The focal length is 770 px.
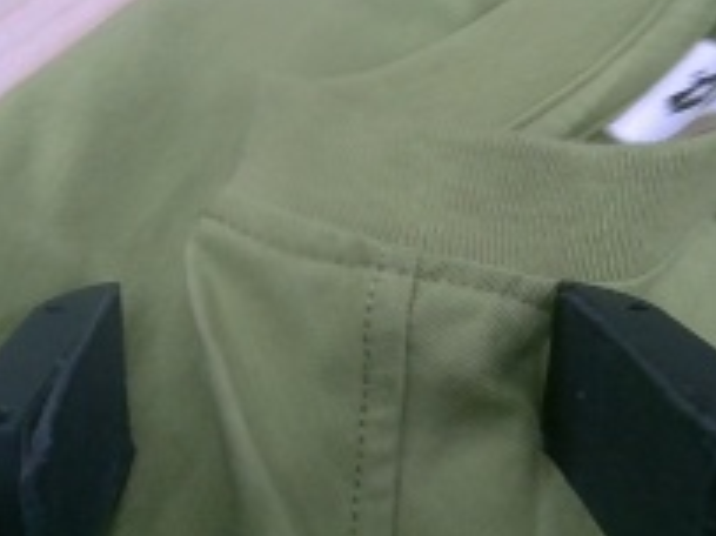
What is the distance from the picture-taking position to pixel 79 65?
0.363 feet

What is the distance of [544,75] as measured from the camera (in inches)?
5.52

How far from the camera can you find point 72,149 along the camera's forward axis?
0.103 m

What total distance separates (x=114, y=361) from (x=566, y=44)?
10.3 cm

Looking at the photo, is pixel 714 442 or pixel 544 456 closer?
pixel 714 442

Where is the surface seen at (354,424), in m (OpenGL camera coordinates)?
(-0.001, -0.020, -0.096)

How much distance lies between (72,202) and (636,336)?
71 millimetres

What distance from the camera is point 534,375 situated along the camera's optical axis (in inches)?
3.98

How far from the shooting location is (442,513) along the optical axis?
0.095 metres

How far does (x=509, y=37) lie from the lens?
146 millimetres

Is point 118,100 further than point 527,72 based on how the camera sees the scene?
No

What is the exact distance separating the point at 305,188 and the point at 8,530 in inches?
2.51

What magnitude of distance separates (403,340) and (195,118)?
48mm

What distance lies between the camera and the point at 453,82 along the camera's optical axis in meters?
0.135

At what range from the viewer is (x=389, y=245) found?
105 mm

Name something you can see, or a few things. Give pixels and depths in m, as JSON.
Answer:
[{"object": "collar", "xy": [470, 185], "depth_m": 0.115}]

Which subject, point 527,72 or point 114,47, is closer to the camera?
point 114,47

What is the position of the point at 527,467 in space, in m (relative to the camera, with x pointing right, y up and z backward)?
(0.021, -0.025, -0.098)
